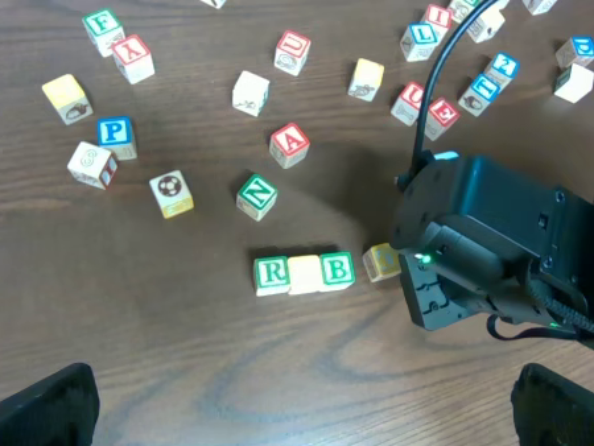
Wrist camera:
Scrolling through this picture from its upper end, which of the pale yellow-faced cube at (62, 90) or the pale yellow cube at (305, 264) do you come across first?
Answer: The pale yellow-faced cube
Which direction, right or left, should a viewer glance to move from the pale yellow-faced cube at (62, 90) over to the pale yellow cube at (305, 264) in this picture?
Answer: Right
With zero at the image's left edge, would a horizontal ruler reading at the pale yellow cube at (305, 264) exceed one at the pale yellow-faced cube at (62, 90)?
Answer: Yes
